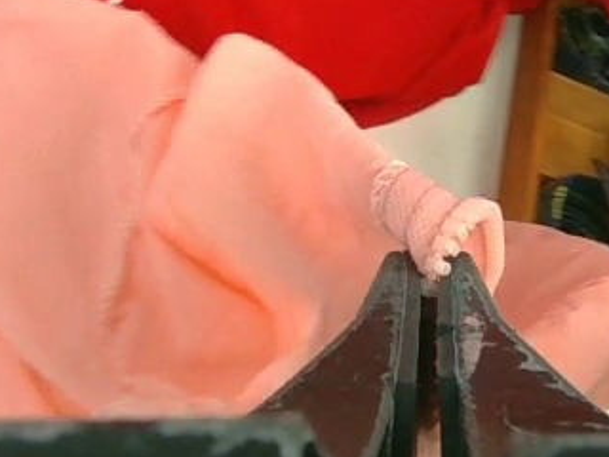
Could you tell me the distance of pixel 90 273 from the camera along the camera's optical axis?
330mm

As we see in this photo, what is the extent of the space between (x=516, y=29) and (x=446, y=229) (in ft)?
1.808

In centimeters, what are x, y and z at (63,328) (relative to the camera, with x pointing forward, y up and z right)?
(33.6, -3.7, -8.9)

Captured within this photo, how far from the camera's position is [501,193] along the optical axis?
0.579 meters

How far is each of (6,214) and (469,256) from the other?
239 millimetres

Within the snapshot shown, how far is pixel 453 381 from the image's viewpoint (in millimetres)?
88

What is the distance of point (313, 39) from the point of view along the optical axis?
0.433 metres

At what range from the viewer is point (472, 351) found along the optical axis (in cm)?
9.6

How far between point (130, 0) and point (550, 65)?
0.309 metres

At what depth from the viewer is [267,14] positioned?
430 mm

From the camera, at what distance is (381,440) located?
71mm

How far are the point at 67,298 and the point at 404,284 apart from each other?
235 mm

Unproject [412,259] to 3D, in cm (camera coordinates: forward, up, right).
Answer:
(13.7, -0.5, 1.8)

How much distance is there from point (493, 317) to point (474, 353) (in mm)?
14

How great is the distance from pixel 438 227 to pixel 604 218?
438 mm

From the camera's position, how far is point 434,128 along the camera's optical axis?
588 millimetres

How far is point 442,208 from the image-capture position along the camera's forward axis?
0.142m

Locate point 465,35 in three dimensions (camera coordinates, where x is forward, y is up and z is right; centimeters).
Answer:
(48.4, 11.7, 9.7)
